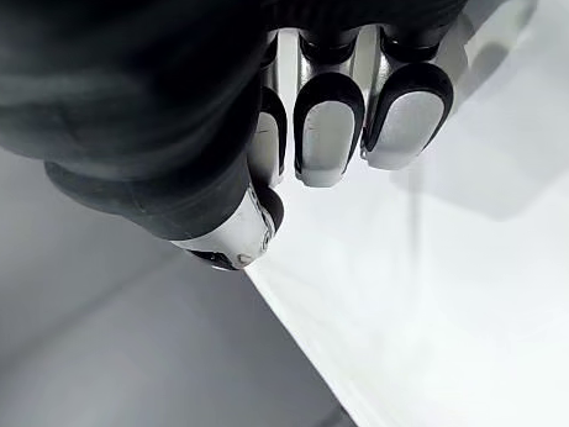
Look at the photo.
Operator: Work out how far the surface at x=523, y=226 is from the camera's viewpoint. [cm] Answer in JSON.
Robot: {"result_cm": 16.5}
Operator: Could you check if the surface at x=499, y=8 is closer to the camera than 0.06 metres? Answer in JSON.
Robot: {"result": false}
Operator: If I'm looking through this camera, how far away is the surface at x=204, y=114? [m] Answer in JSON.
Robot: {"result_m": 0.060}
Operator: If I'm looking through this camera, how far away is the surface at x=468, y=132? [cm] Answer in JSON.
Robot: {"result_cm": 16.2}
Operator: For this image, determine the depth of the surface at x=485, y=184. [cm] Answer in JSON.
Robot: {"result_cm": 16.9}
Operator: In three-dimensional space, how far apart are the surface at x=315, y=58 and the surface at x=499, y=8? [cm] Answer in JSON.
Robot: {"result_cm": 7.7}
